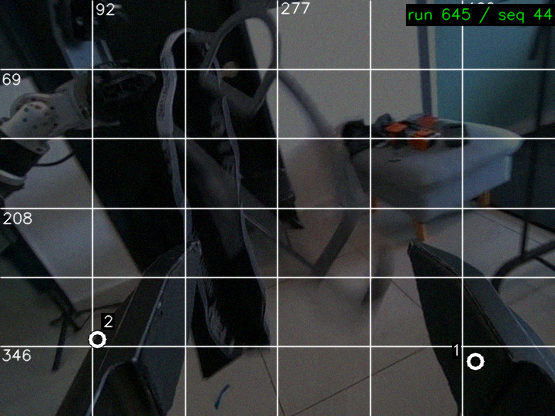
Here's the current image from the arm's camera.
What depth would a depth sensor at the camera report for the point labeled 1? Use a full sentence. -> The depth of the point labeled 1 is 0.074 m.
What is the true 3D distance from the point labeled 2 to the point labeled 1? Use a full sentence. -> The estimated distance from the point labeled 1 to the point labeled 2 is 0.080 m.
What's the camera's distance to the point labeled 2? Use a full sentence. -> The photo places the point labeled 2 at a depth of 0.072 m.
